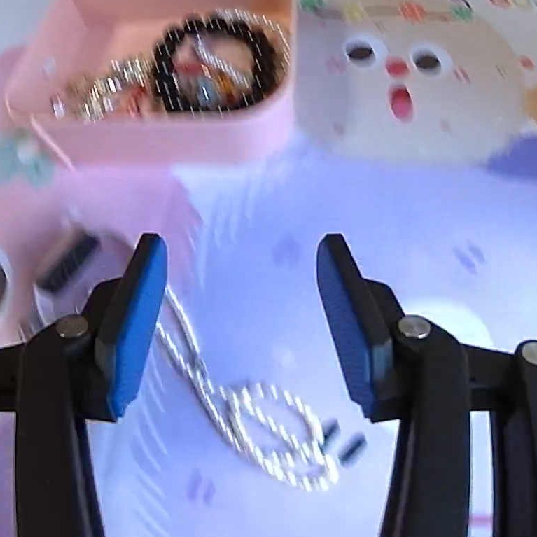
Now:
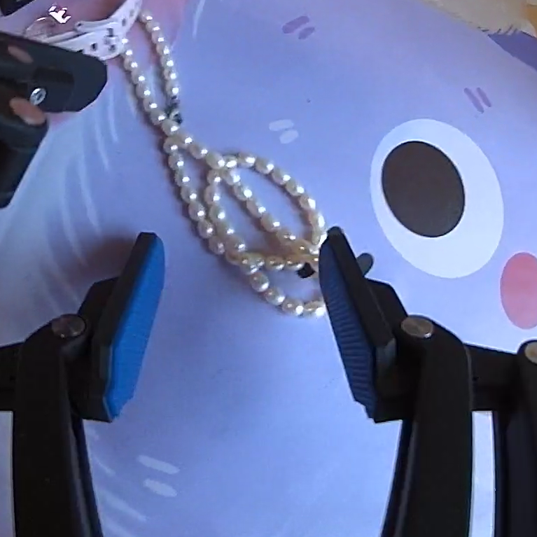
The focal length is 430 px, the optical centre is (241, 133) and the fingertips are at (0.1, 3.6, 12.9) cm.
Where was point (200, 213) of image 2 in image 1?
[229, 435]
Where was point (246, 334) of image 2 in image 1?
[275, 504]
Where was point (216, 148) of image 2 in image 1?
[229, 382]
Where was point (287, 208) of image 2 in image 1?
[296, 423]
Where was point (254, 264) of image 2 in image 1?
[274, 461]
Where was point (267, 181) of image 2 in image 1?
[279, 406]
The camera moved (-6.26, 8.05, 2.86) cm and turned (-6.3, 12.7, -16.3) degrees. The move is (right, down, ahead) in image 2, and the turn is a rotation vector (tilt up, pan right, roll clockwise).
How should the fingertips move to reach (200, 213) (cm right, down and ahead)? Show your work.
Same point in image 1: (229, 435)
Lens distortion: too large to triangulate
Estimated depth ~ 13.5 cm
Right of the camera = (x - centre x) * depth / focal length = (200 - 241) * 13.5 / 430 = -1.3 cm
Down from the camera = (y - centre y) * depth / focal length = (213 - 133) * 13.5 / 430 = 2.5 cm
From the fingertips = (right, down, depth) - fingertips = (-1.3, 2.5, 13.5) - (0.1, 3.6, 12.9) = (-1.4, -1.1, 0.6) cm
Between the fingers? maybe
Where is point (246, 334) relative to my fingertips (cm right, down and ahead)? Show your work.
Same point in image 1: (275, 504)
Lens distortion: too large to triangulate
Estimated depth ~ 12.1 cm
Right of the camera ~ 0.2 cm
Down from the camera ~ 6.1 cm
From the fingertips = (right, down, depth) - fingertips = (0.2, 6.1, 12.1) - (0.1, 3.6, 12.9) = (0.1, 2.5, -0.8) cm
Between the fingers? no
